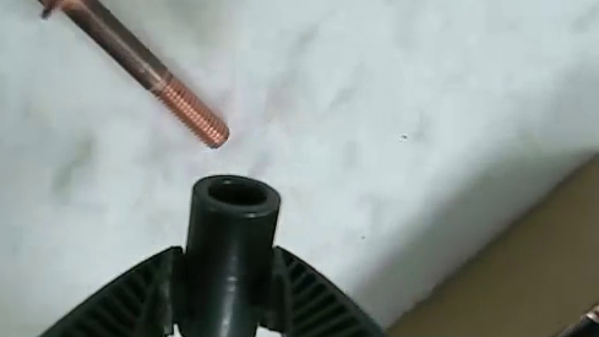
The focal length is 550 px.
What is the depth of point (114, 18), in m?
0.164
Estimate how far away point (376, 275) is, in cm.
21.4
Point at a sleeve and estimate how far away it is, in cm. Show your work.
Position in the image: (233, 221)
Edge pixels: (185, 259), (269, 270)
Span in pixels = sqrt((269 - 185)**2 + (270 - 259)**2) = 85 px
True span ~ 1.9 cm
Depth = focal length * true span / span in pixels = 550 * 1.9 / 85 = 12.3 cm
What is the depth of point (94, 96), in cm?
18.8
